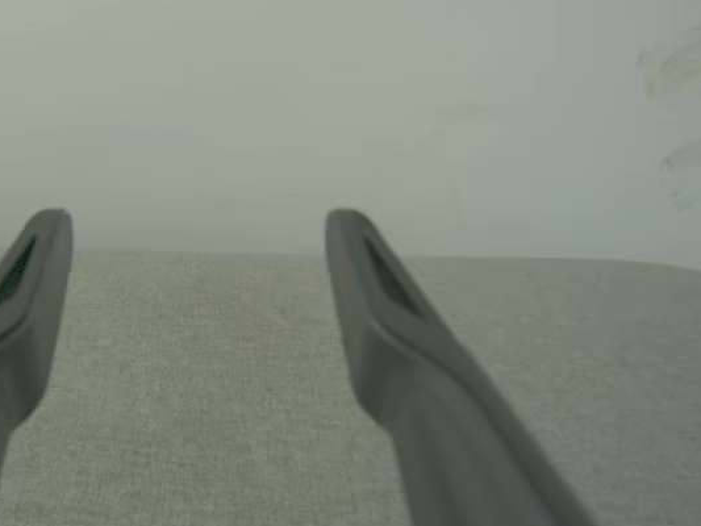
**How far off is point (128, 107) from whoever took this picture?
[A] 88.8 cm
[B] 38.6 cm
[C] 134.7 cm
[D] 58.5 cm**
[D]

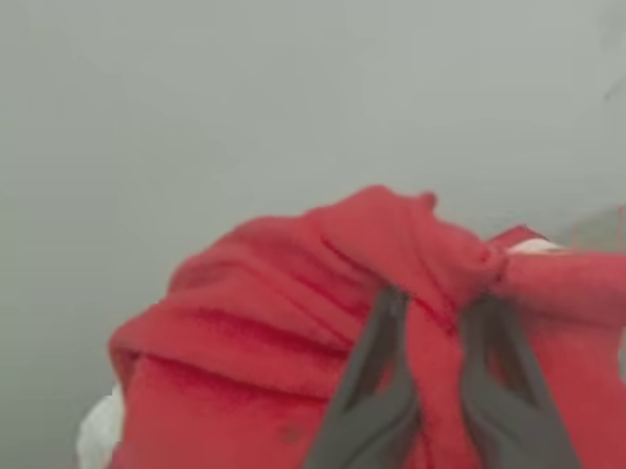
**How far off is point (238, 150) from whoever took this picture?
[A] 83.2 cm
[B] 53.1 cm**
[B]

